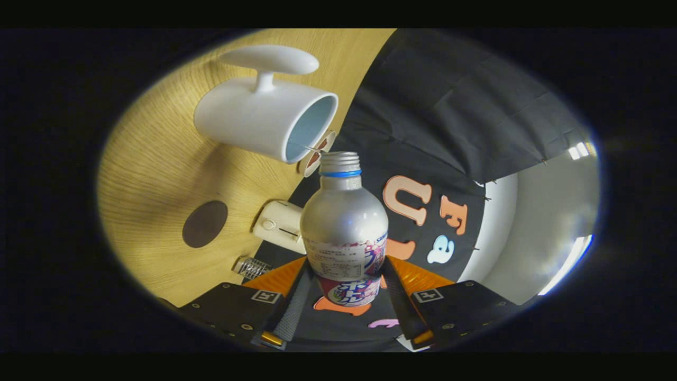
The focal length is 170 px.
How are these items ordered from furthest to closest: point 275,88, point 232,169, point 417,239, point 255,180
1. point 417,239
2. point 255,180
3. point 232,169
4. point 275,88

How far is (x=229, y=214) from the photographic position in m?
0.284

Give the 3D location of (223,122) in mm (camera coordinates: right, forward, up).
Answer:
(-89, 94, 64)

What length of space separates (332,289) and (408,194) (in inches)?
35.28

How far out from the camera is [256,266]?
0.498 meters

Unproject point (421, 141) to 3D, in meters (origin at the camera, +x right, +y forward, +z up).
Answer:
(0.424, 0.836, 0.355)

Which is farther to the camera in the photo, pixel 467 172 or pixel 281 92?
pixel 467 172

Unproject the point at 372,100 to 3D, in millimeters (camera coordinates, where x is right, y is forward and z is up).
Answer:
(135, 682, 517)

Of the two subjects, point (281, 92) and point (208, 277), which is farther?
point (208, 277)

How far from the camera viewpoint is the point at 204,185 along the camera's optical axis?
172 millimetres

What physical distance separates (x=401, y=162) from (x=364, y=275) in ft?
2.980

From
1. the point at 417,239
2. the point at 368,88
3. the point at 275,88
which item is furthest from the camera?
the point at 417,239

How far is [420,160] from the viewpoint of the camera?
91.6 centimetres

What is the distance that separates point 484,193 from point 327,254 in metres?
1.480

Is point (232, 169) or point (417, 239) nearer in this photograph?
point (232, 169)

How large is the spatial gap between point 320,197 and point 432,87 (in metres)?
0.766

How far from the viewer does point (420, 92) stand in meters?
0.558

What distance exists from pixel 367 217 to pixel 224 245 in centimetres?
37.7

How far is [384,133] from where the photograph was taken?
865mm

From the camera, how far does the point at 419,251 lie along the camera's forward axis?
88.7cm

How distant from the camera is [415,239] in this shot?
2.931 ft

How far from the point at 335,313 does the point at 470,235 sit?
106.8 cm

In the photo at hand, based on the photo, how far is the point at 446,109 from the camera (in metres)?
0.589
